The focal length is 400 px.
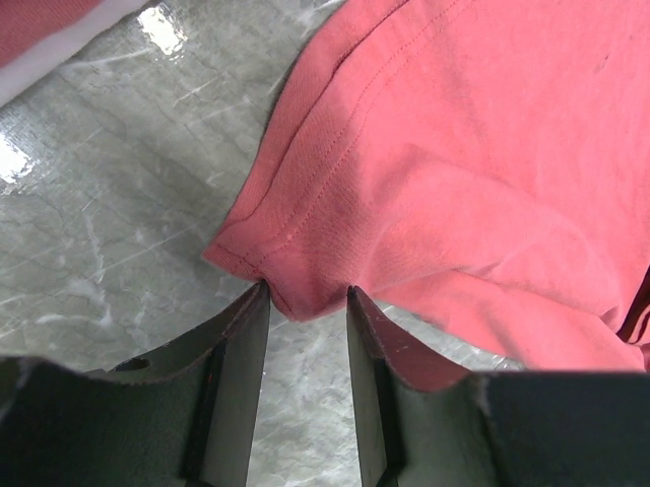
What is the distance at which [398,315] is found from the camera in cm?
23.3

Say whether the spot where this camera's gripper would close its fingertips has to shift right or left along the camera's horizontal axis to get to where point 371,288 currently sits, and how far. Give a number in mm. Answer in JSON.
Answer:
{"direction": "right", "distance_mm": 29}

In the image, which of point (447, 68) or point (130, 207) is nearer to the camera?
point (130, 207)

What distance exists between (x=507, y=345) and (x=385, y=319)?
0.196 metres

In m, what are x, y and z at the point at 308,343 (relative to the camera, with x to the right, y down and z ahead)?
(-0.008, 0.051, 0.208)

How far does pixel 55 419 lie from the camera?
1.46 inches

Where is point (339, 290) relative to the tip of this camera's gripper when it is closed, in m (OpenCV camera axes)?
(0.013, 0.002, 0.028)

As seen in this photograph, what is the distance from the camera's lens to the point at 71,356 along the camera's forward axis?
154mm

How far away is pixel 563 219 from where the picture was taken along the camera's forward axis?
0.251 metres

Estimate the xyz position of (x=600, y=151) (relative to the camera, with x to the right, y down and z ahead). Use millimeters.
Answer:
(188, -64, 266)

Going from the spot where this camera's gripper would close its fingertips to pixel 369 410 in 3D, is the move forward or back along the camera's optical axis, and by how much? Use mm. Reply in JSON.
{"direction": "back", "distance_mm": 69}

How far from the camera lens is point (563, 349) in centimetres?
28.4

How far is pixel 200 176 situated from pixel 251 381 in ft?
0.265

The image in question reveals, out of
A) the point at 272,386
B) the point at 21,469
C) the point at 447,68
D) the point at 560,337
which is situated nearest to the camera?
the point at 21,469

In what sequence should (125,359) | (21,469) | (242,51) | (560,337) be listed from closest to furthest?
(21,469), (242,51), (125,359), (560,337)

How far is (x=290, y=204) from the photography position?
166 millimetres

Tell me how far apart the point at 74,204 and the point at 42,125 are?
0.088ft

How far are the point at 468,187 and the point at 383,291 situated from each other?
0.227 ft

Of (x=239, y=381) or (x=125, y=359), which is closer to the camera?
(x=239, y=381)

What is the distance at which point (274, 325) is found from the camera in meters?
0.194

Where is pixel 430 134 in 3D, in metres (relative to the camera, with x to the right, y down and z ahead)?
(0.052, -0.055, 0.194)

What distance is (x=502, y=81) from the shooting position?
20.5 centimetres

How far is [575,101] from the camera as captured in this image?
0.237m

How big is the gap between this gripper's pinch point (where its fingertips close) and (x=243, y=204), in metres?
0.046

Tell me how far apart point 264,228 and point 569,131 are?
0.204 metres

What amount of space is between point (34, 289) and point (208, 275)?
0.201ft

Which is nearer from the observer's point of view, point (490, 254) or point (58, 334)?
point (58, 334)
